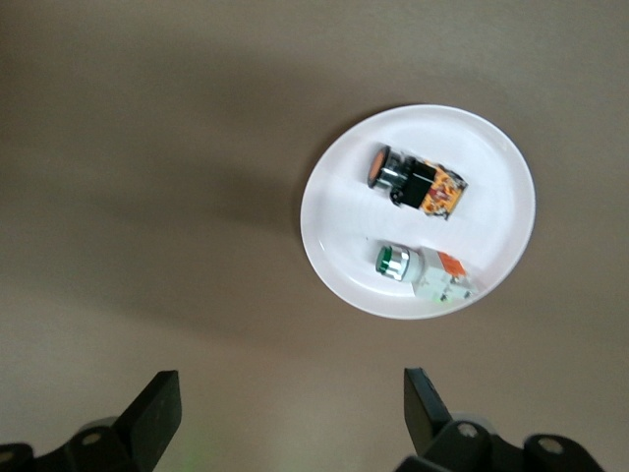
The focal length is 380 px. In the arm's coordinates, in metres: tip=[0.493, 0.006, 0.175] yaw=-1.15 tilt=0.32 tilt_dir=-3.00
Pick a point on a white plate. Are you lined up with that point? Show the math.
White plate: pixel (348, 216)
Spot straight below the gripper: (319, 224)
Error right in the picture ≈ 0.024 m
Error up in the picture ≈ 0.006 m
Picture right, in the arm's axes = (cos(yaw), sin(yaw)) = (cos(-1.15), sin(-1.15)) = (0.408, -0.913)
Picture up, in the arm's axes = (-sin(yaw), cos(yaw)) = (0.913, 0.408)
Move = error right × picture right + error up × picture up = 0.024 × (0.408, -0.913) + 0.006 × (0.913, 0.408) = (0.015, -0.019) m
New position = tip + move = (0.493, 0.006) + (0.015, -0.019) = (0.508, -0.013) m
Length of the move = √(0.015² + (-0.019)²) = 0.024 m
Lined up (within 0.02 m)? 0.024 ≥ 0.02, so no
